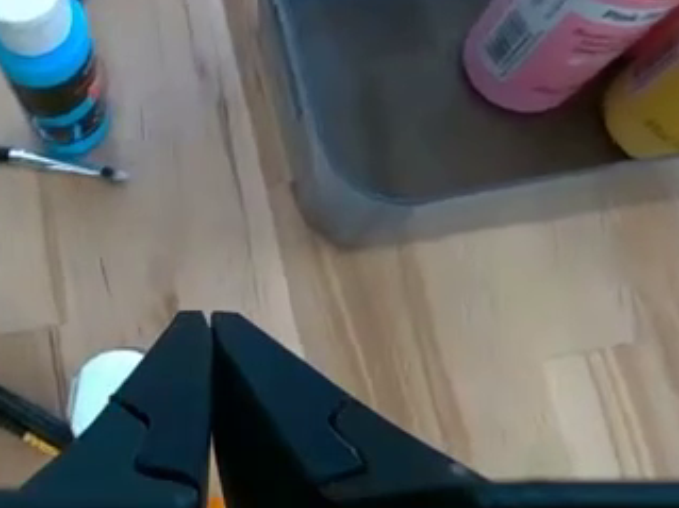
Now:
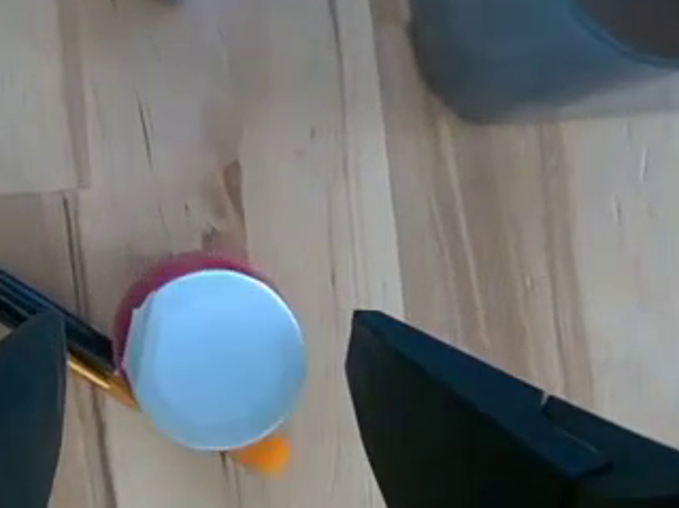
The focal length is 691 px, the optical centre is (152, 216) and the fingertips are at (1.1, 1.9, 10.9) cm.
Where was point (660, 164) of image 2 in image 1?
[493, 269]
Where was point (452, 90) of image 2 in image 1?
[325, 228]
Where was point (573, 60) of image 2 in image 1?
[354, 204]
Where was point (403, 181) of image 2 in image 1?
[299, 297]
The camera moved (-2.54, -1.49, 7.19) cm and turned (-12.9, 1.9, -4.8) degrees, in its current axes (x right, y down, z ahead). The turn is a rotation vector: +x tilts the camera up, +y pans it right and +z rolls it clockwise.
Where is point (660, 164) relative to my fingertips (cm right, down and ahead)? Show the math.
Match in image 1: (493, 269)
Lens distortion: small
Corrected for the turn = (493, 269) rotated by (12.9, -1.9, 4.8) degrees = (467, 140)
Disparity in x = 467 − 660 = -193 px
Pixels from centre = 467 − 152 = 315 px
Depth = (focal length × move right − pixels from centre × move ahead) ÷ disparity = (691 × (-2.54) − 315 × 7.19) ÷ (-193) = (-1755.14 − 2264.85) ÷ (-193) = -4019.99 ÷ (-193) = 20.8 cm
Right of the camera ≈ 15.5 cm
Down from the camera ≈ -1.6 cm
Offset = (right, down, depth) − fingertips = (15.5, -1.6, 20.8) − (1.1, 1.9, 10.9) = (14.4, -3.5, 9.9) cm
Would closing now pinch that exact spot? no
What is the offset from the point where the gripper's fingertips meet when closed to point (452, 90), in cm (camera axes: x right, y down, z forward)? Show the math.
Match in image 1: (325, 228)
Lens distortion: small
Corrected for the turn = (325, 228) rotated by (12.9, -1.9, 4.8) degrees = (309, 85)
Disparity in x = 309 − 452 = -143 px
Pixels from centre = 309 − 152 = 157 px
Depth = (focal length × move right − pixels from centre × move ahead) ÷ disparity = (691 × (-2.54) − 157 × 7.19) ÷ (-143) = (-1755.14 − 1128.83) ÷ (-143) = -2883.97 ÷ (-143) = 20.2 cm
Right of the camera = (x − centre x) × depth ÷ focal length = (452 − 152) × 20.2 ÷ 691 = 8.8 cm
Down from the camera = (y − centre y) × depth ÷ focal length = (90 − 216) × 20.2 ÷ 691 = -3.7 cm
Offset = (right, down, depth) − fingertips = (8.8, -3.7, 20.2) − (1.1, 1.9, 10.9) = (7.7, -5.6, 9.3) cm
Would closing now pinch that exact spot? no
